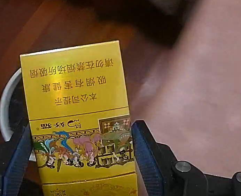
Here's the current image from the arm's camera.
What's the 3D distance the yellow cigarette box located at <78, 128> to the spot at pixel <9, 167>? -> 0.044 m.
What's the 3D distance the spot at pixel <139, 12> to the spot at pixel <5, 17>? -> 0.695 m.
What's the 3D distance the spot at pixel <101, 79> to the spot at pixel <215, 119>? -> 0.174 m.
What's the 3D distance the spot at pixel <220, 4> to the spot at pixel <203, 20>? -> 0.041 m.
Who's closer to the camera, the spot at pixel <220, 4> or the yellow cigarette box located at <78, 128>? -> The yellow cigarette box located at <78, 128>.
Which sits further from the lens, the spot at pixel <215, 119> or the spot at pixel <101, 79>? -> The spot at pixel <215, 119>.
